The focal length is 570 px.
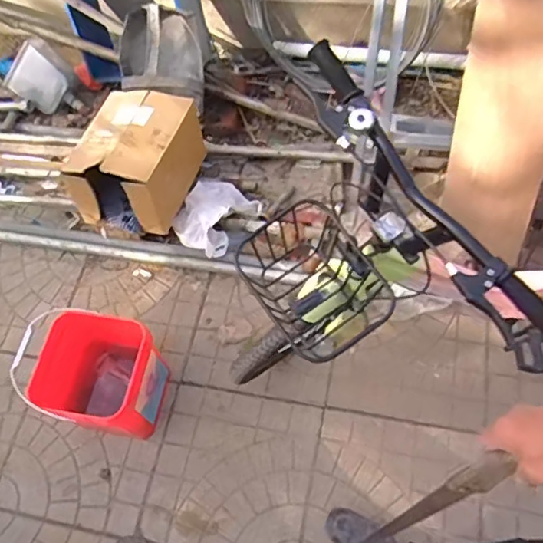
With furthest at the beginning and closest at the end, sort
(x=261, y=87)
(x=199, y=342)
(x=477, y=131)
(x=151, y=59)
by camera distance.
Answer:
(x=261, y=87), (x=151, y=59), (x=199, y=342), (x=477, y=131)

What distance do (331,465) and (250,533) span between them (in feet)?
0.809

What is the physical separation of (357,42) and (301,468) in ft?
4.623

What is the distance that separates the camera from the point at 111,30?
1895 mm

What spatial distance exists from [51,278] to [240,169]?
661 millimetres

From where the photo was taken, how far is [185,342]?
1.563m

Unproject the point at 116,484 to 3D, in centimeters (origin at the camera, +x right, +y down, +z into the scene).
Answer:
(-38.1, 52.5, 140.8)

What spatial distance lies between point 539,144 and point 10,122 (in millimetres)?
1653

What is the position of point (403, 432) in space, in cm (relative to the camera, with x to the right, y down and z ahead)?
(32.6, 39.8, 141.3)

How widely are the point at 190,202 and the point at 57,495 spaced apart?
85.0 centimetres

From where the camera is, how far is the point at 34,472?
56.89 inches

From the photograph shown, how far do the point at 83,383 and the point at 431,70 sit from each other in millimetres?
1449

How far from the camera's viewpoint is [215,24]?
6.605ft

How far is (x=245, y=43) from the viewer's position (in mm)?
2045

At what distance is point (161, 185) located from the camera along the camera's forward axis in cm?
153.6

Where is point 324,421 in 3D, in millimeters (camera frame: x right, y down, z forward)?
(134, 377, 1436)

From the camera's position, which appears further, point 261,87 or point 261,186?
point 261,87

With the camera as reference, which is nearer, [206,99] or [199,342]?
[199,342]

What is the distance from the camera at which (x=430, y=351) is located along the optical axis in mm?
1483

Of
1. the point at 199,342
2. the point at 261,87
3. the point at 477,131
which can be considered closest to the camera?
the point at 477,131

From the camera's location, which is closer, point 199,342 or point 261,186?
point 199,342

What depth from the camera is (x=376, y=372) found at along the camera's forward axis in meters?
1.477

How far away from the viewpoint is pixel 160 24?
1.766 m
